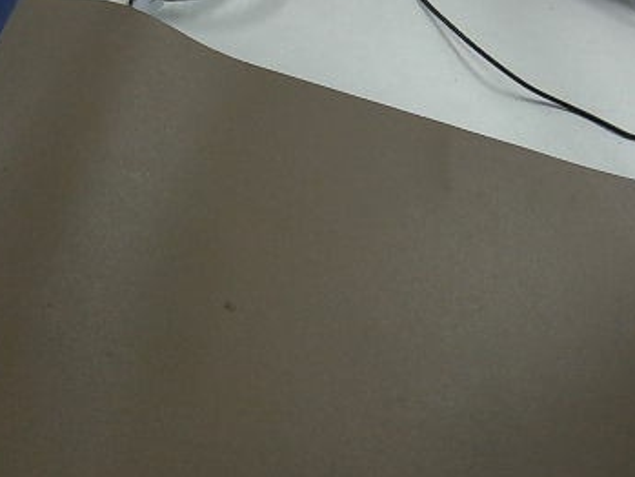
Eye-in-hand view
How much distance separates the camera from the spot at (70, 281)?
Around 0.298 m.
How much farther into the scene does the spot at (370, 57) lie than the spot at (251, 104)?
About 0.180 m.
Is it the spot at (595, 77) or the spot at (177, 86) that's closer to the camera?
Looks like the spot at (177, 86).
Please compare the spot at (574, 304) and the spot at (146, 437) and say which is nearer to the camera.
The spot at (146, 437) is closer.
